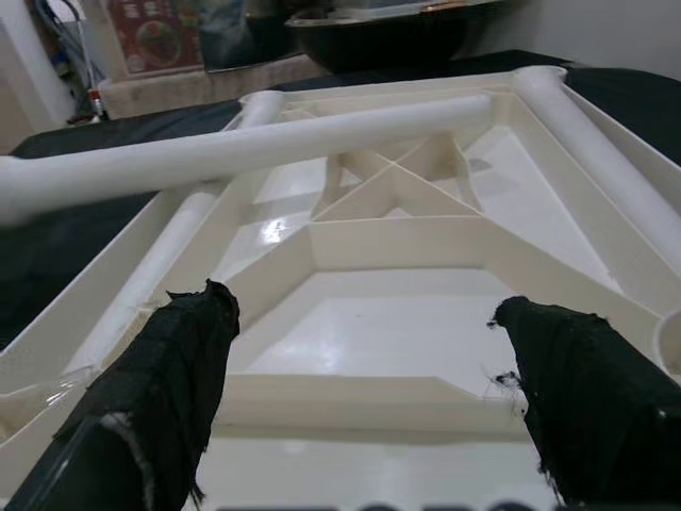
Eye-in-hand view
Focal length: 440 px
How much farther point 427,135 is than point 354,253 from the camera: 9.7 cm.
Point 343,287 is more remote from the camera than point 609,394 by 16.9 cm.
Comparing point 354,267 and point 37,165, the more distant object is point 37,165.
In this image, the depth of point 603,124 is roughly 31.1 cm.
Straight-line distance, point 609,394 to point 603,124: 30.8 cm.
